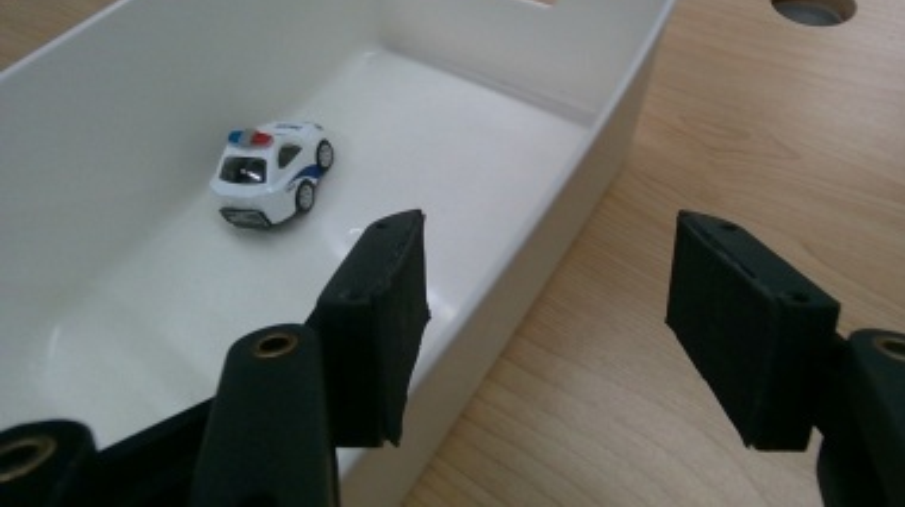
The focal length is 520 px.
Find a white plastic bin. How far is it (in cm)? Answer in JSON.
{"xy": [472, 86], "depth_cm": 30.0}
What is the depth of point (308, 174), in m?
0.25
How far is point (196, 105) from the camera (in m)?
0.25
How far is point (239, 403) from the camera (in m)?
0.06
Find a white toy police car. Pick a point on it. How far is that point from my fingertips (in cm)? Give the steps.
Where the fingertips would meet: at (544, 260), depth ≈ 11.2 cm
White toy police car: at (275, 165), depth ≈ 23.5 cm
Ahead = object depth - fingertip depth = 23.5 - 11.2 = 12.3 cm
Right of the fingertips ≈ -11.3 cm
Down from the fingertips ≈ -3.4 cm
Total distance = √(ahead² + right² + down²) = √(12.3² + (-11.3)² + (-3.4)²) = 17.0 cm
